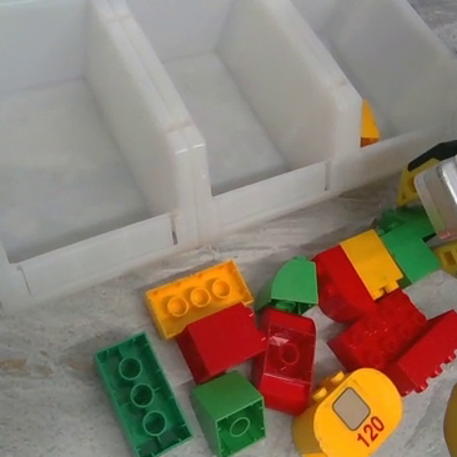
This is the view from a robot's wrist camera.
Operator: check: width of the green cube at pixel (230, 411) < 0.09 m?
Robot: Yep
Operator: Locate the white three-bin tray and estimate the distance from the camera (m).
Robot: (199, 167), 0.28 m
